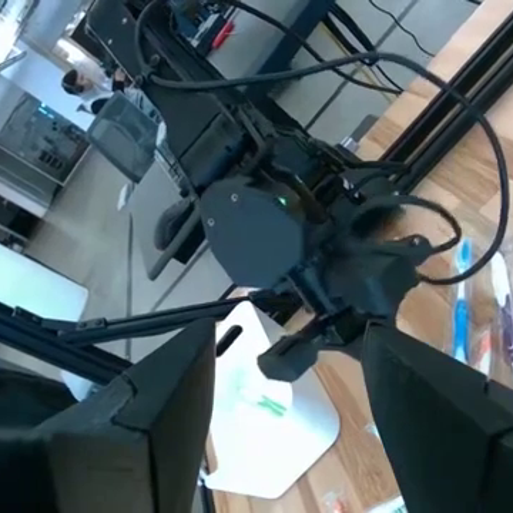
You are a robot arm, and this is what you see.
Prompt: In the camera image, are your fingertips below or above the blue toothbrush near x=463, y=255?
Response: below

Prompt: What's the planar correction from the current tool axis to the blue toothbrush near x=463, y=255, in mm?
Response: 207mm right; 103mm down

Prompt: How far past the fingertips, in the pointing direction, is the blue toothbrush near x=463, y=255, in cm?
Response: 33.8cm

